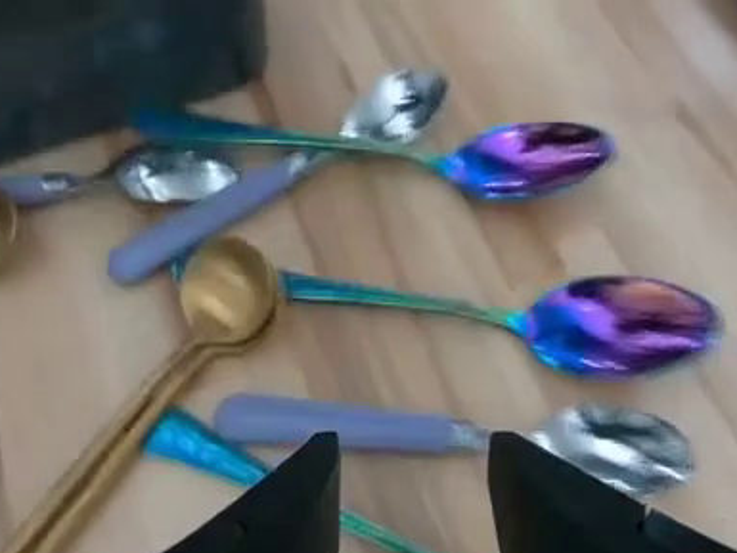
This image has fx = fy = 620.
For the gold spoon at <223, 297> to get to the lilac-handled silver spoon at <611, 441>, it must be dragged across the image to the right.
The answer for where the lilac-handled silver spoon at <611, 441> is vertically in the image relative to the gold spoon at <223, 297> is down.
